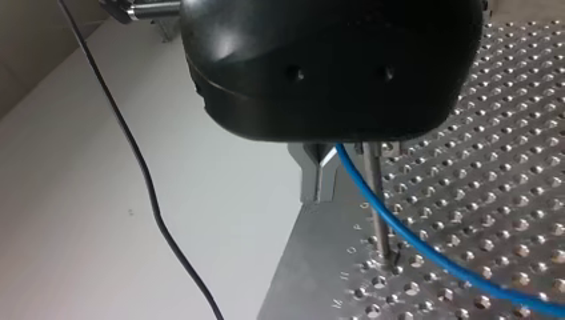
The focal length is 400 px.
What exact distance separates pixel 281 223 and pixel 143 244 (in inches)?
16.97

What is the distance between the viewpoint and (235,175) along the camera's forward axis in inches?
53.00

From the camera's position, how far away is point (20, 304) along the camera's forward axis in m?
1.18

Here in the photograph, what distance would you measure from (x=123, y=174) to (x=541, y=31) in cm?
138.3

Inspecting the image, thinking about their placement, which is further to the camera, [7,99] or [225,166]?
[7,99]

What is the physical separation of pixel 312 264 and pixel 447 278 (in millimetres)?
88

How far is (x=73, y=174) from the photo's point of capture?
1.55 m

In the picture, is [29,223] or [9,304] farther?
[29,223]

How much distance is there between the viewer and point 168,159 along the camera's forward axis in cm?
148.9

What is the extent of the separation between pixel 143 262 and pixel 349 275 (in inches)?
40.65

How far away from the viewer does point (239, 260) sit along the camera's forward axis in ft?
3.60

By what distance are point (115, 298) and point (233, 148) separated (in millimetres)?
612

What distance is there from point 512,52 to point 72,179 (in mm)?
1542

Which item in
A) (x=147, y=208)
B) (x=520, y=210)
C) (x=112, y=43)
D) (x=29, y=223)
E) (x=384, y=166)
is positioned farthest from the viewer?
(x=112, y=43)

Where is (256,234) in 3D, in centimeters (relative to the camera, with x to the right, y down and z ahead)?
(-8.7, 17.4, 114.6)

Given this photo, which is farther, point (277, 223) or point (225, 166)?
point (225, 166)

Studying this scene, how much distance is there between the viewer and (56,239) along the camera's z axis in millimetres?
1331

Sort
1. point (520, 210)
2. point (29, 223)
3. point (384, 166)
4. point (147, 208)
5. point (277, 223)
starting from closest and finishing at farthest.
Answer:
point (520, 210) → point (384, 166) → point (277, 223) → point (147, 208) → point (29, 223)

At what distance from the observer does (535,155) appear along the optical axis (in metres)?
0.30

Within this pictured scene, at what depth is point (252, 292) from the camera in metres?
1.02

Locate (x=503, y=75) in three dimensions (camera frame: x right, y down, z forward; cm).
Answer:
(19.5, -8.8, 36.7)

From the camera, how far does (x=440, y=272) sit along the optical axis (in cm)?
25.9

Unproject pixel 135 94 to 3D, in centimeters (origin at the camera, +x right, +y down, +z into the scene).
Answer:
(-69.9, -36.2, 187.1)
